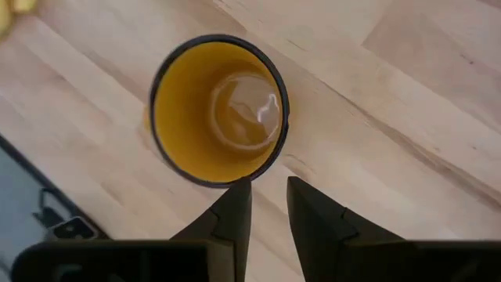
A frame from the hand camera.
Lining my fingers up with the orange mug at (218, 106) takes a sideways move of 4.5 cm left.
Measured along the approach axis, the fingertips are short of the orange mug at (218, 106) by 18.2 cm.
